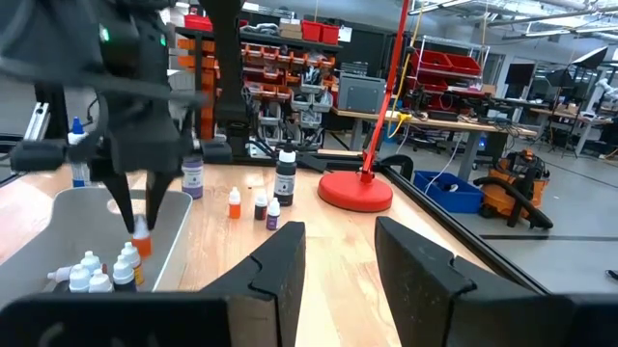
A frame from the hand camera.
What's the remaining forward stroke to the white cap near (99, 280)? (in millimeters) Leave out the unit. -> 132
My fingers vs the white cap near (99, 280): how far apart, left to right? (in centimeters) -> 20.1 left
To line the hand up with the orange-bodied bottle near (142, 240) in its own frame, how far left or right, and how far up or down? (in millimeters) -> 188 left and 122 down
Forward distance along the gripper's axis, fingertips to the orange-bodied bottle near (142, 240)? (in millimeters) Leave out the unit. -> 186
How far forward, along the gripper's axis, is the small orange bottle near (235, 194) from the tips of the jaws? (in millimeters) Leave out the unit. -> 342
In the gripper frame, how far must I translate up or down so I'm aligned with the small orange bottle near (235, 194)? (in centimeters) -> 13.7 down
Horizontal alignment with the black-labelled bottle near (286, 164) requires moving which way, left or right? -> left
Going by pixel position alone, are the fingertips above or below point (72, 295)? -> above
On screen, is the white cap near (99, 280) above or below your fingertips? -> below
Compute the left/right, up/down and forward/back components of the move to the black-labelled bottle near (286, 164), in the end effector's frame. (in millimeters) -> 52 left, 108 down and 399 forward
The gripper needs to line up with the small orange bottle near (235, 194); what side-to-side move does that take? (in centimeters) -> 12.7 left
